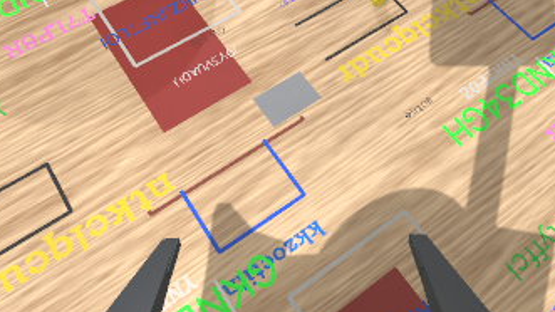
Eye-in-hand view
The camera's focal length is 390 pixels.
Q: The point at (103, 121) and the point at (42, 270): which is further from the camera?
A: the point at (103, 121)
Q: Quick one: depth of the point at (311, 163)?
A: It's about 21.0 cm away.
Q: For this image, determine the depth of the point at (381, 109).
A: Looks like 22.1 cm.
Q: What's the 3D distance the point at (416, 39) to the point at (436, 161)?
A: 8.1 cm or so.
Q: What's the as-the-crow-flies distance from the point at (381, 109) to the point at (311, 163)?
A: Around 5.2 cm, point to point.
